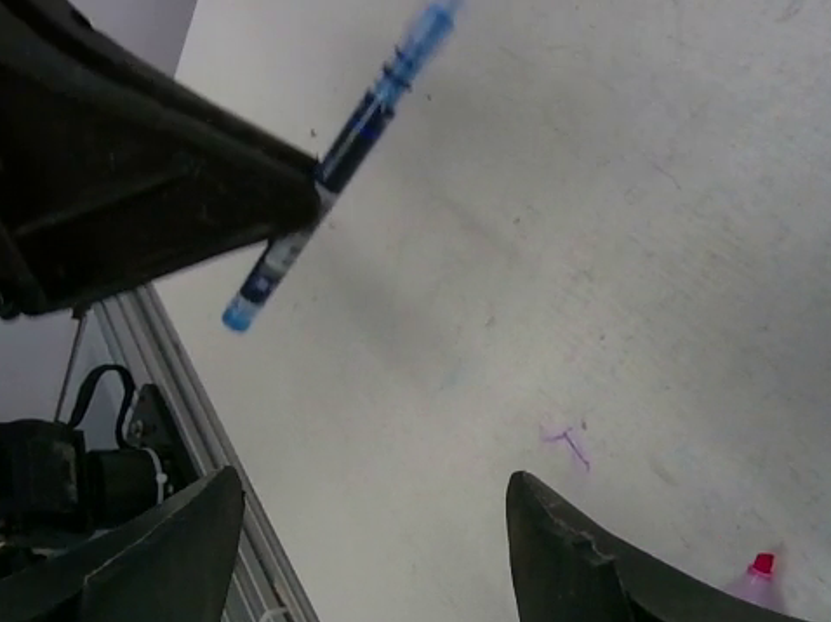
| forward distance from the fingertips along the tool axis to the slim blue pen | 3.6 in |
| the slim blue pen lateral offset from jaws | right by 0.5 in |
